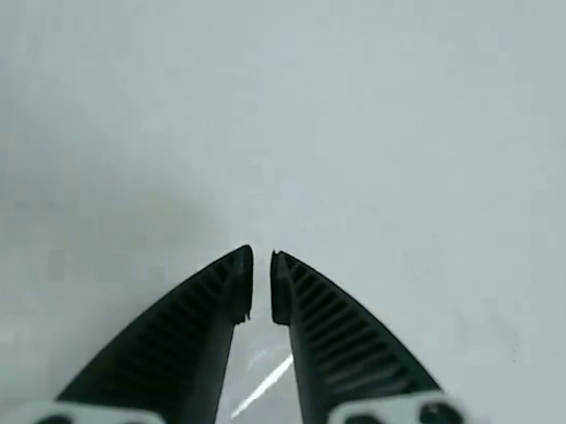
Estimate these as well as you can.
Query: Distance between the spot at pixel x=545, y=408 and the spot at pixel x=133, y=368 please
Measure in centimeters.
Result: Looks like 21.0 centimeters.
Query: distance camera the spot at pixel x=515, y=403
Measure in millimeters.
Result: Estimated at 213 millimeters.
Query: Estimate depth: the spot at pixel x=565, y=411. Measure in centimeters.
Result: Estimated at 22.4 centimeters.
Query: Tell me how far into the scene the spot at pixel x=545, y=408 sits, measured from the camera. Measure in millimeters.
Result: About 220 millimeters.
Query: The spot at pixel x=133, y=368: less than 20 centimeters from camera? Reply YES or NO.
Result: YES
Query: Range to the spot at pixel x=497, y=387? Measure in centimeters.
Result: Roughly 21.0 centimeters.
